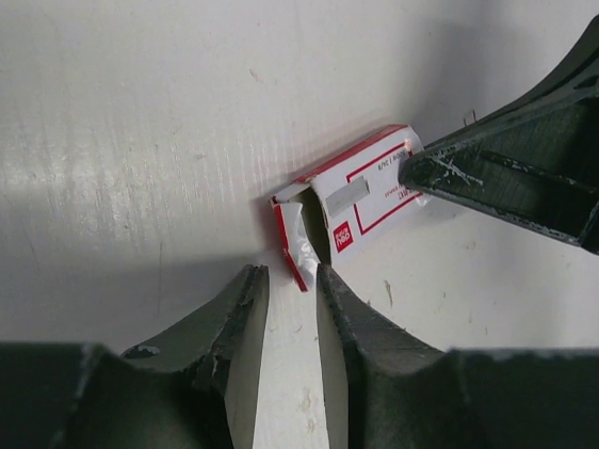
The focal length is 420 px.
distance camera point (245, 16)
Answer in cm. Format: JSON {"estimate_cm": 14.0}
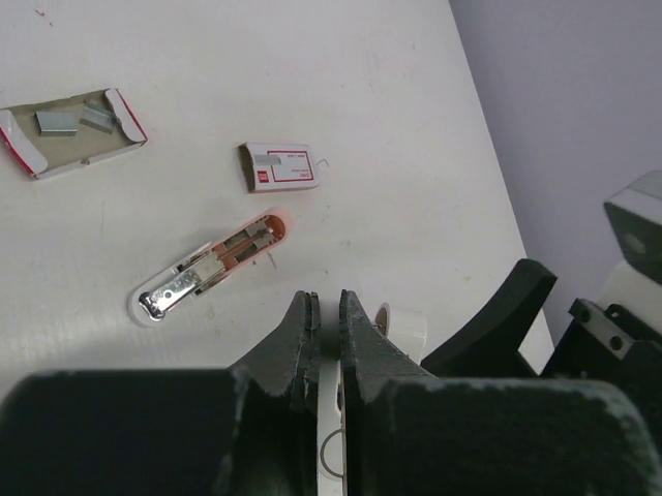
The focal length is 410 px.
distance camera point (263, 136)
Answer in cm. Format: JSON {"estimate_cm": 34.7}
